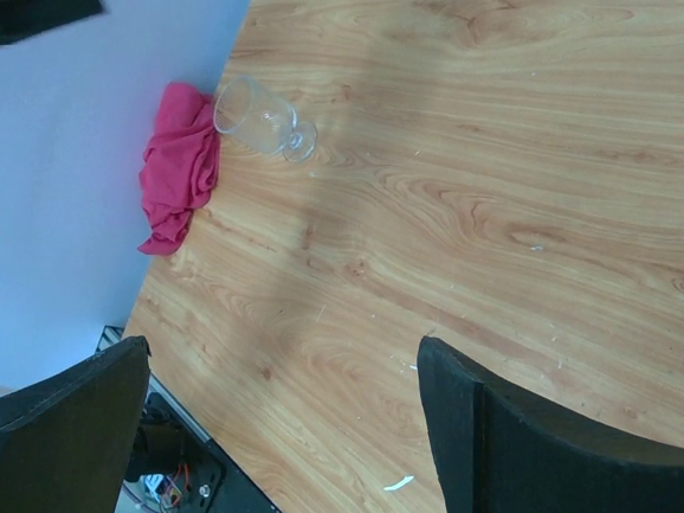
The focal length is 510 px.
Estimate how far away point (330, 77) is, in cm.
63.9
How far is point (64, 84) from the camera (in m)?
0.724
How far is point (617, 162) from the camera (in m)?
0.395
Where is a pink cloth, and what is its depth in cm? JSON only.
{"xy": [182, 148], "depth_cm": 76.6}
